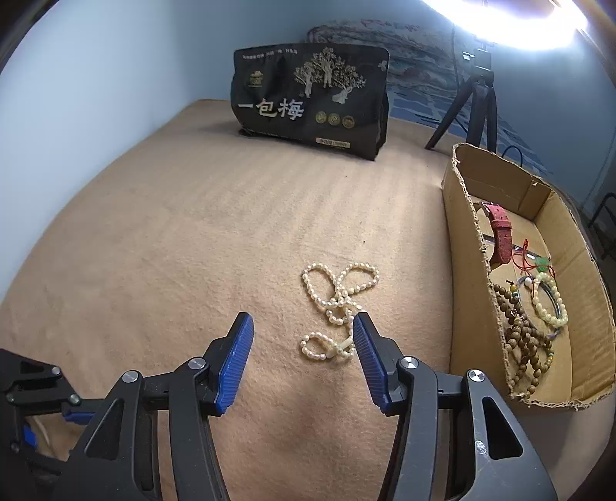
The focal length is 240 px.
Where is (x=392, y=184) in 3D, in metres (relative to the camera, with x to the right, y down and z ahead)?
(0.100, -0.080, 0.243)

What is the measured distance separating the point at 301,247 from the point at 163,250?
12.8cm

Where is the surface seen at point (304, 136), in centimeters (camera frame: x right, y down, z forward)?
(0.2, -16.4, 29.5)

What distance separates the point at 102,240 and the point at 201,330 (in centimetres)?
19.0

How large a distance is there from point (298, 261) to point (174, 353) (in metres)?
0.114

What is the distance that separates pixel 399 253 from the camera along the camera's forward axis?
0.182 m

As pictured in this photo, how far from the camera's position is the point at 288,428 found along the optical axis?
10.8 centimetres

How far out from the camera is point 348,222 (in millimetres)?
204

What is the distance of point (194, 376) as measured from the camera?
0.068 meters

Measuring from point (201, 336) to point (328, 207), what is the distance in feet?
0.507

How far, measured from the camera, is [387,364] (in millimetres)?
75

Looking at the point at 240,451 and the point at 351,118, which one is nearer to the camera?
the point at 240,451

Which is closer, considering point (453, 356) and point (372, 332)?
point (372, 332)

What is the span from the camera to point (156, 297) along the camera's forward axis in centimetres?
16.2

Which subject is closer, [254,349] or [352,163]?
[254,349]

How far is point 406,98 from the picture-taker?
597 millimetres

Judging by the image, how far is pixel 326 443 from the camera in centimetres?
10.1
